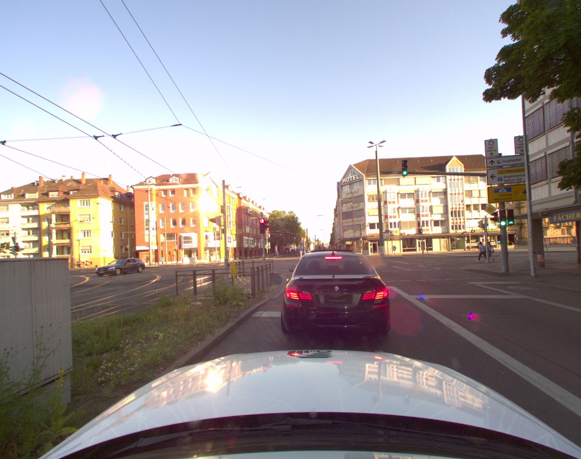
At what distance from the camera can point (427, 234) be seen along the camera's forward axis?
54343 mm

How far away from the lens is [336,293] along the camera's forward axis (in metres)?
3.96

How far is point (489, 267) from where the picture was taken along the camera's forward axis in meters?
15.5

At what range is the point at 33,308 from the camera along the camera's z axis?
7.79 ft

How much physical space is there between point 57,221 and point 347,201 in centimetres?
6409

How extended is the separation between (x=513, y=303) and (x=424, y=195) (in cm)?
5481

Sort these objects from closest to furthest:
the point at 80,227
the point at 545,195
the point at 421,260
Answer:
the point at 545,195 < the point at 421,260 < the point at 80,227

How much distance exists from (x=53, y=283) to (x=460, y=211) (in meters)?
66.3

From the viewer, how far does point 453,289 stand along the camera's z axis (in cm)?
877

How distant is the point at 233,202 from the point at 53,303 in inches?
2803

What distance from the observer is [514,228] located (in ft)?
182

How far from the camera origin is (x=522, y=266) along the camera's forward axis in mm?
14367

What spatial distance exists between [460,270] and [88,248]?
68.7 metres

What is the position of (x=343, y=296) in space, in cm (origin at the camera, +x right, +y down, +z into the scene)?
(80, 99, 392)

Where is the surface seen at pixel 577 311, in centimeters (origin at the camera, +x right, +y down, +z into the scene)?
(633, 178, 551)

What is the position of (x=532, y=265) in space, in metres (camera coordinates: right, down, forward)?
(10.60, 1.53, 11.16)

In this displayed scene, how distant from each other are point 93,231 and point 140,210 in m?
10.6

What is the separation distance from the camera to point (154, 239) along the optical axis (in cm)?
5970

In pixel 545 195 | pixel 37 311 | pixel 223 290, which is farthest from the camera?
pixel 545 195

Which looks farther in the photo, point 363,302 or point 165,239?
point 165,239

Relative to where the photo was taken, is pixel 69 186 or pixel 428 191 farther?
pixel 69 186

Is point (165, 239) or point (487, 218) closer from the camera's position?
point (487, 218)

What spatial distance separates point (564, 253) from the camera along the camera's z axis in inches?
973
